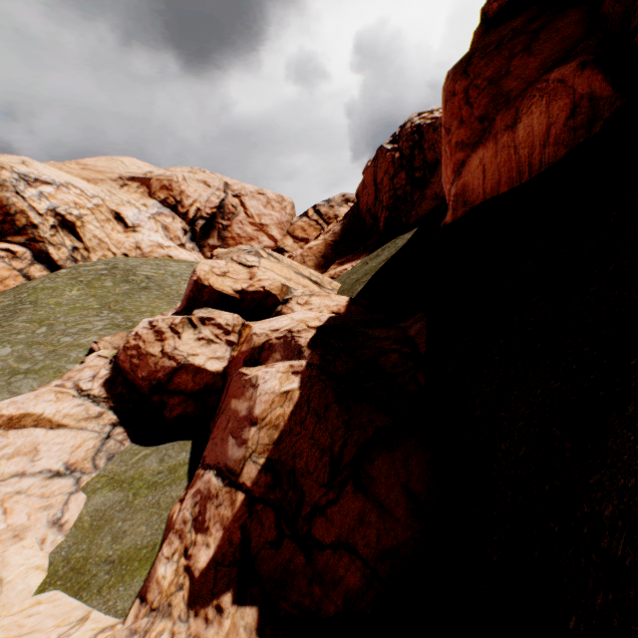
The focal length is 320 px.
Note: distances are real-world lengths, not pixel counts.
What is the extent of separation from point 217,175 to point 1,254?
39.3 m

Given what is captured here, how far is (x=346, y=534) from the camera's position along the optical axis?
6.60 meters

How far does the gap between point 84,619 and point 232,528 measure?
3.61 metres

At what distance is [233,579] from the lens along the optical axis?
675 centimetres

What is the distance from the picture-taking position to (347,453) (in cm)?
790

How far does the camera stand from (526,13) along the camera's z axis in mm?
11320

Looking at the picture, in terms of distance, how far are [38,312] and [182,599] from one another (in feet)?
85.2

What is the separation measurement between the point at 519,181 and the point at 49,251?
41.1 metres

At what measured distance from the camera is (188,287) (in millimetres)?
16344

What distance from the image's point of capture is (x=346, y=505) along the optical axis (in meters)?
6.97

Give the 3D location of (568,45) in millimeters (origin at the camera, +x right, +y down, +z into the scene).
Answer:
(8067, -8839, 10305)

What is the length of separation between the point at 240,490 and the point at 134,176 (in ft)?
196

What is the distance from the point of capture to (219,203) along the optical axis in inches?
2295

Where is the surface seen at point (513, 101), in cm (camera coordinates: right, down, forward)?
(655, -732, 1072)

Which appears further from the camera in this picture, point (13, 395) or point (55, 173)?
point (55, 173)

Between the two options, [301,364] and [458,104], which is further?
[458,104]

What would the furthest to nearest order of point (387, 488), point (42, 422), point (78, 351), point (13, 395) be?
point (78, 351) > point (13, 395) > point (42, 422) > point (387, 488)

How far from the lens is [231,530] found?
744cm

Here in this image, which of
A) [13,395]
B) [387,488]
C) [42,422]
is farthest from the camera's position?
[13,395]

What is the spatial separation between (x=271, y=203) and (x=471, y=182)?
2220 inches

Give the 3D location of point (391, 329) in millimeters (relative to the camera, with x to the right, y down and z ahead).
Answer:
(2559, 371, 11297)

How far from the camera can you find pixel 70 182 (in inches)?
1489
